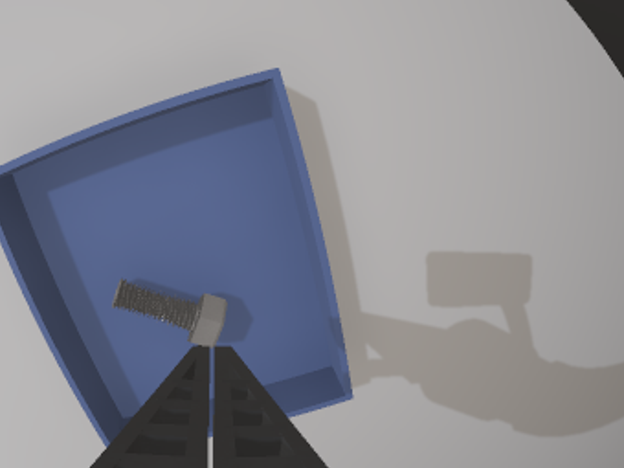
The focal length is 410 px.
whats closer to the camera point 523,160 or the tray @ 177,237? The tray @ 177,237 is closest.
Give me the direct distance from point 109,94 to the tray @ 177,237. Somewhere around 3.1 in.
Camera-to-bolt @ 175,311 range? 7.3 in, roughly.
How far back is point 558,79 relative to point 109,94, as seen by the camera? Just about 2.2 in.
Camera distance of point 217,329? Point 217,329 sits about 7.3 in away.
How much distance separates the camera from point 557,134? Maybe 9.3 in.
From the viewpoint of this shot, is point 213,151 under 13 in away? yes
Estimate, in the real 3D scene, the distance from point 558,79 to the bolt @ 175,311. Somewhere around 10.7 in.
